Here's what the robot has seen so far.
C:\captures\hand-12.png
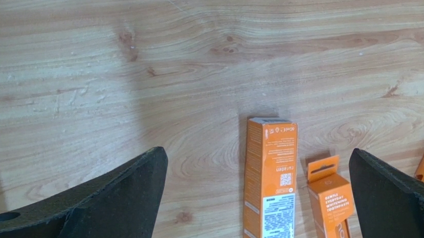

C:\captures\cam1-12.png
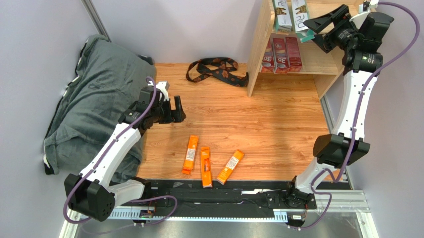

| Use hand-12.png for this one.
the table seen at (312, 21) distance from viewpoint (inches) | 13 |
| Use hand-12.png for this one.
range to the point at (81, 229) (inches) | 3 |
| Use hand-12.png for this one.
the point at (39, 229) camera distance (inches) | 3 |
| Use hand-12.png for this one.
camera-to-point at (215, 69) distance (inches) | 12 |
